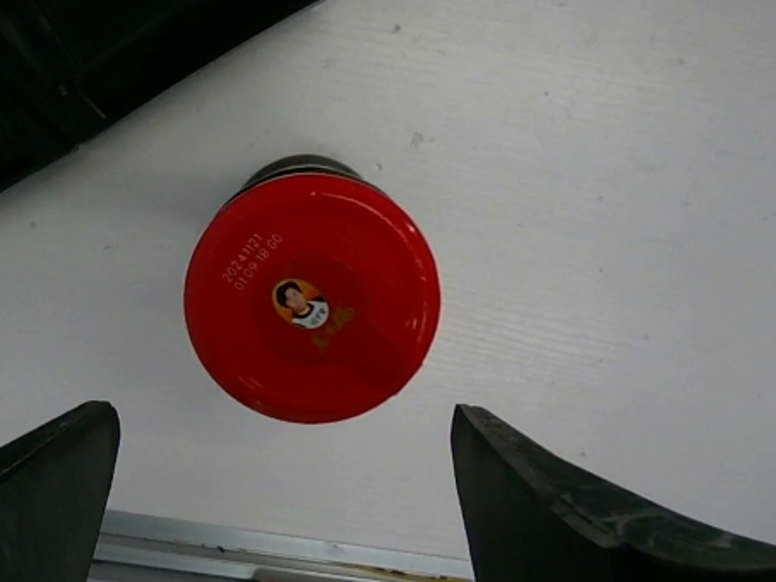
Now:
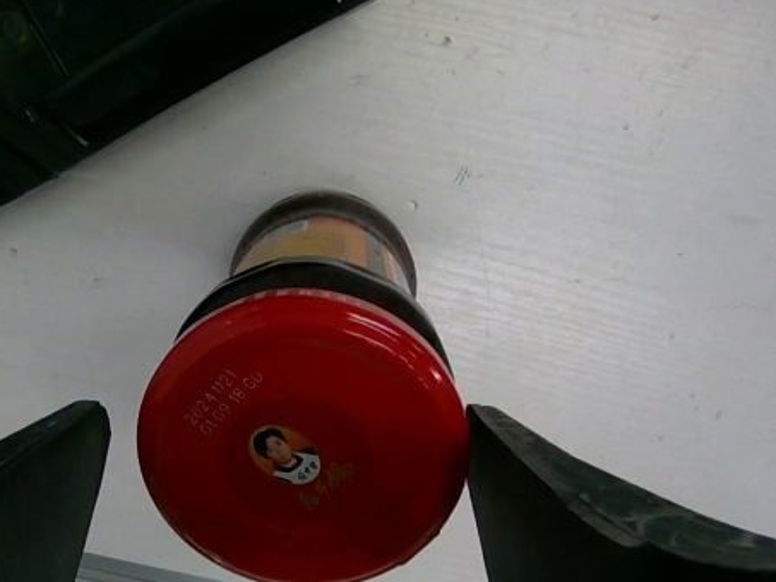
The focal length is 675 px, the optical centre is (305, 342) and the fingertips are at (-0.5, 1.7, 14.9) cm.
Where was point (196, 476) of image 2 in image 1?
[230, 329]
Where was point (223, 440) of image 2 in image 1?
[252, 294]
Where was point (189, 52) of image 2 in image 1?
[189, 36]
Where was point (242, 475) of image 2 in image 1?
[267, 324]
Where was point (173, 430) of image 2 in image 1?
[213, 292]
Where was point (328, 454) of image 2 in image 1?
[334, 301]
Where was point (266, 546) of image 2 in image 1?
[287, 387]
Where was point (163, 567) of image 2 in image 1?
[171, 517]
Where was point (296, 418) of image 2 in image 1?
[308, 272]
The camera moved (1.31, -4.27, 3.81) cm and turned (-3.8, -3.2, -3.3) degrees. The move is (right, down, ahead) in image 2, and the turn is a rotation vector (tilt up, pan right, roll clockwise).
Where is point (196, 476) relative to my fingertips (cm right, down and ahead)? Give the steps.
Match in image 1: (230, 329)
Lens distortion: small
With the camera's turn undone = (230, 329) rotated by (3.8, 3.2, 3.3) degrees = (270, 281)
Parallax in y = 281 - 476 = -195 px
Pixels from centre = 281 - 342 = -61 px
Depth = (focal length * move down - pixels from centre * move ahead) / parallax = (675 * (-4.27) - (-61) * 3.81) / (-195) = (-2882.25 - (-232.41)) / (-195) = -2649.84 / (-195) = 13.6 cm
Right of the camera = (x - centre x) * depth / focal length = (196 - 305) * 13.6 / 675 = -2.2 cm
Down from the camera = (y - centre y) * depth / focal length = (476 - 342) * 13.6 / 675 = 2.7 cm
Offset = (right, down, depth) - fingertips = (-2.2, 2.7, 13.6) - (-0.5, 1.7, 14.9) = (-1.7, 1.0, -1.3) cm
Between the fingers? yes
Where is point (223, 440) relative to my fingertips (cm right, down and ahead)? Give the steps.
Match in image 1: (252, 294)
Lens distortion: small
With the camera's turn undone = (252, 294) rotated by (3.8, 3.2, 3.3) degrees = (294, 247)
Parallax in y = 247 - 440 = -193 px
Pixels from centre = 247 - 342 = -95 px
Depth = (focal length * move down - pixels from centre * move ahead) / parallax = (675 * (-4.27) - (-95) * 3.81) / (-193) = (-2882.25 - (-361.95)) / (-193) = -2520.3 / (-193) = 13.1 cm
Right of the camera = (x - centre x) * depth / focal length = (223 - 305) * 13.1 / 675 = -1.6 cm
Down from the camera = (y - centre y) * depth / focal length = (440 - 342) * 13.1 / 675 = 1.9 cm
Offset = (right, down, depth) - fingertips = (-1.6, 1.9, 13.1) - (-0.5, 1.7, 14.9) = (-1.1, 0.2, -1.8) cm
Between the fingers? maybe
